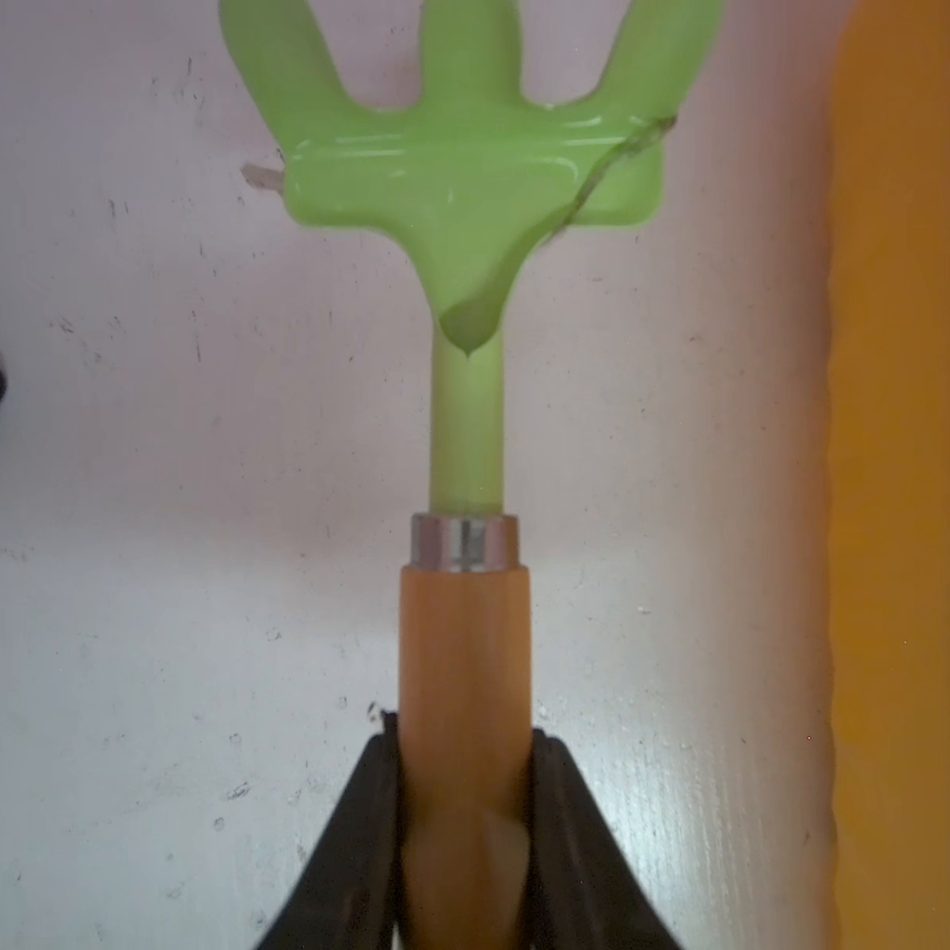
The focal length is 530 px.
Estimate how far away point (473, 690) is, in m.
0.082
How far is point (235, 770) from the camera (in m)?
0.168
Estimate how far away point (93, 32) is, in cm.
17.4
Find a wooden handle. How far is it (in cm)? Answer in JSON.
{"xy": [465, 615], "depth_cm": 8.4}
